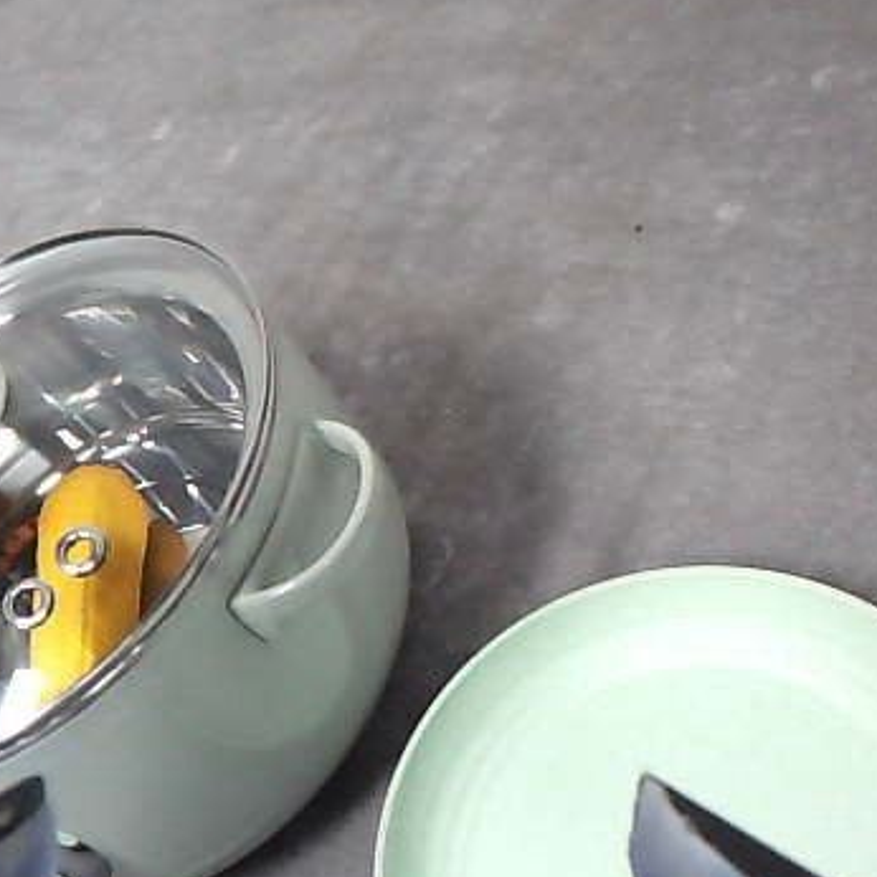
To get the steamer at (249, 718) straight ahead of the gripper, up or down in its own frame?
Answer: Move the gripper down.
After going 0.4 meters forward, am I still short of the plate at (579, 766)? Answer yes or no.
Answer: No.
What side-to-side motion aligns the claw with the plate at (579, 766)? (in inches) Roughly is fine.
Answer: 3 inches to the right or so.
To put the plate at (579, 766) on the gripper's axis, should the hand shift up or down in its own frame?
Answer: Shift down.
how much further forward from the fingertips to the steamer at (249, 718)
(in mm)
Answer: Close to 220 millimeters.
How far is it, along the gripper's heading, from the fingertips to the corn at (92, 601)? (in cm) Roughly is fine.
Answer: About 27 centimeters, forward only.
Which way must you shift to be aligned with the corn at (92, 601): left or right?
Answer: Left.
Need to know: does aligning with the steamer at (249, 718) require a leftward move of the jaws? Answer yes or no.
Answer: Yes.
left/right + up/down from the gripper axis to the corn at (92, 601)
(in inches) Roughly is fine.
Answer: The gripper should go 4 inches to the left and 3 inches down.
